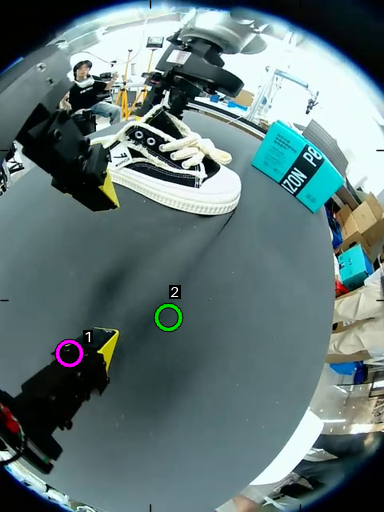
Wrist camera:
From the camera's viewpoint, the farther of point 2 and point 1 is point 2.
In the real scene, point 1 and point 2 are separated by 11.2 cm, point to point.
